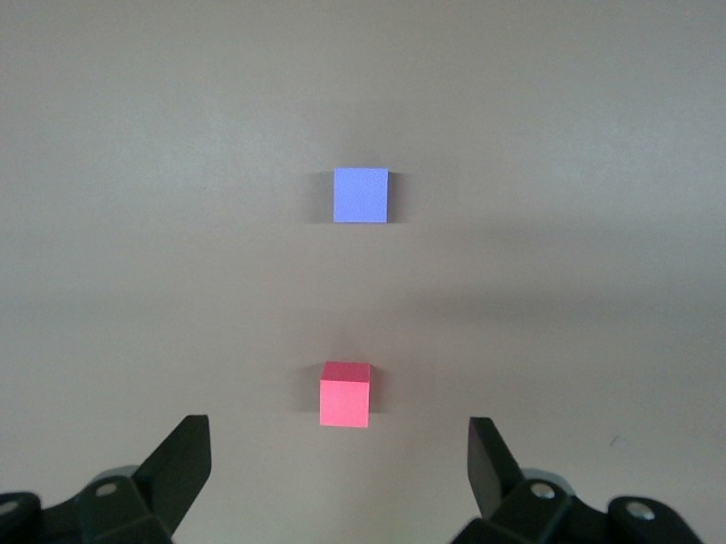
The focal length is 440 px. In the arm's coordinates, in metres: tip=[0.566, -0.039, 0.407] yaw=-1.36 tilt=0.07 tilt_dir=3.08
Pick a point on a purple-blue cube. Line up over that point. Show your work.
Purple-blue cube: at (359, 187)
Spot straight below the gripper: (364, 275)
Gap right in the image ≈ -0.002 m
Gap up in the image ≈ 0.110 m
Image right, in the arm's axes = (cos(yaw), sin(yaw)) = (cos(-1.36), sin(-1.36)) = (0.209, -0.978)
Image up, in the arm's axes = (-sin(yaw), cos(yaw)) = (0.978, 0.209)
Move = gap right · image right + gap up · image up = -0.002 · (0.209, -0.978) + 0.110 · (0.978, 0.209) = (0.107, 0.025) m
Target = tip + move = (0.566, -0.039) + (0.107, 0.025) = (0.673, -0.014) m
Distance to move = √(0.107² + 0.025²) = 0.110 m
Already lined up (within 0.02 m)? 0.110 ≥ 0.02, so no
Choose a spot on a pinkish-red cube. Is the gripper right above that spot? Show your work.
Pinkish-red cube: at (344, 380)
Spot straight below the gripper: (364, 275)
Gap right in the image ≈ -0.027 m
Gap up in the image ≈ -0.125 m
Image right, in the arm's axes = (cos(yaw), sin(yaw)) = (cos(-1.36), sin(-1.36)) = (0.209, -0.978)
Image up, in the arm's axes = (-sin(yaw), cos(yaw)) = (0.978, 0.209)
Move = gap right · image right + gap up · image up = -0.027 · (0.209, -0.978) + (-0.125) · (0.978, 0.209) = (-0.128, 0.000) m
Target = tip + move = (0.566, -0.039) + (-0.128, 0.000) = (0.438, -0.039) m
Distance to move = √((-0.128)² + 0.000²) = 0.128 m
Lined up (within 0.02 m)? 0.128 ≥ 0.02, so no
